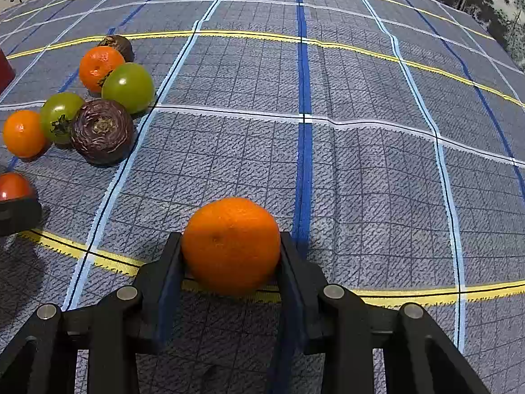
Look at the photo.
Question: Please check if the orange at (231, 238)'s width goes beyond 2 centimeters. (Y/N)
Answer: Y

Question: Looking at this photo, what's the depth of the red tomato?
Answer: 12.5 centimeters

